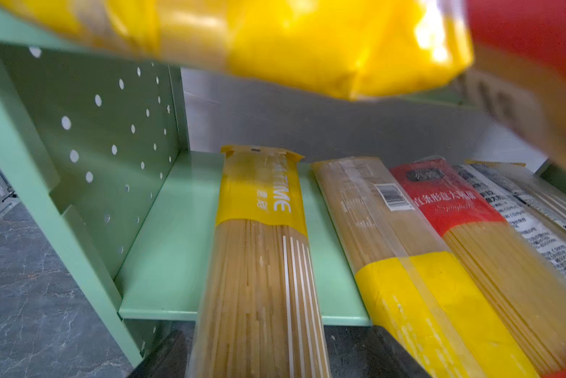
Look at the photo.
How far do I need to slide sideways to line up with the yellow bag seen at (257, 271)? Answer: Something like 1.1 centimetres left.
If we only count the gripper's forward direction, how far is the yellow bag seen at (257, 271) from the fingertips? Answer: About 5.8 centimetres.
